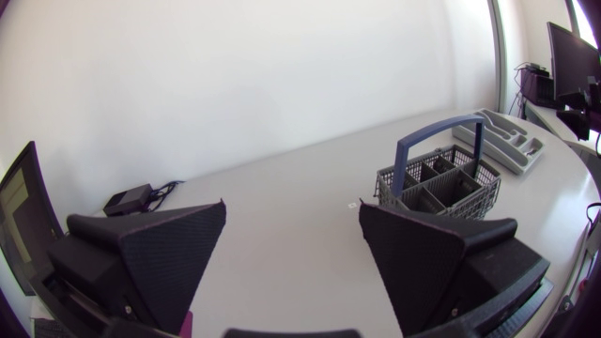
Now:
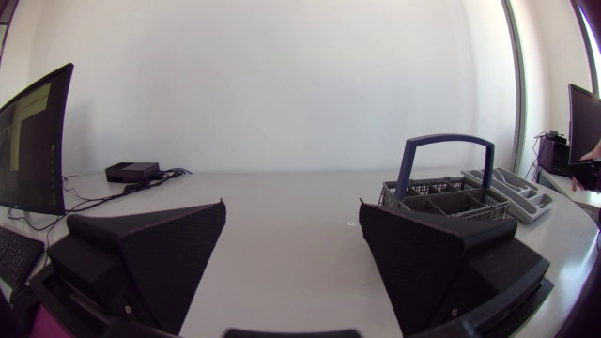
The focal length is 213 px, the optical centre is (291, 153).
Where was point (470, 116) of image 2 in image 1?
[447, 61]
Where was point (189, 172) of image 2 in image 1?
[182, 181]
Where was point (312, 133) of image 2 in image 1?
[290, 110]
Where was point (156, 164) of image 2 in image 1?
[148, 186]
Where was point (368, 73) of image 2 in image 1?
[335, 35]
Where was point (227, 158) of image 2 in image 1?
[214, 157]
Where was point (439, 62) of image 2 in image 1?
[407, 9]
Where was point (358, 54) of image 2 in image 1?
[320, 18]
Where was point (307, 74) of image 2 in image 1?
[271, 52]
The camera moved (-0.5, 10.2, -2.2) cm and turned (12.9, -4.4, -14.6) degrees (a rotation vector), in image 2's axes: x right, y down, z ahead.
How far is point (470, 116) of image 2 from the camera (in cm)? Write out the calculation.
In image 1: (447, 61)
Lens distortion: too large to triangulate
Estimated depth ≈ 78.6 cm
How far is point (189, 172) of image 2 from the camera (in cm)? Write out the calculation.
In image 1: (182, 181)
Lens distortion: too large to triangulate
Estimated depth ≈ 80.9 cm
